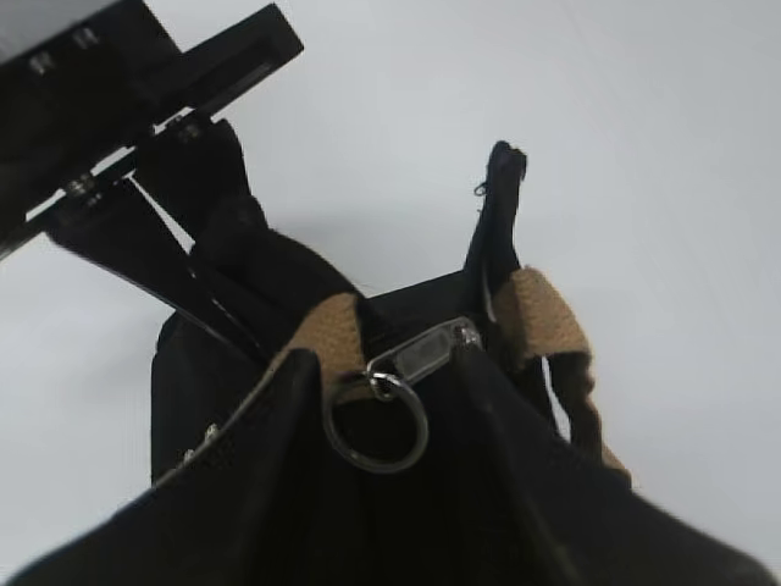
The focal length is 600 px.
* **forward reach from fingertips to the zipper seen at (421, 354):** 2.0cm.
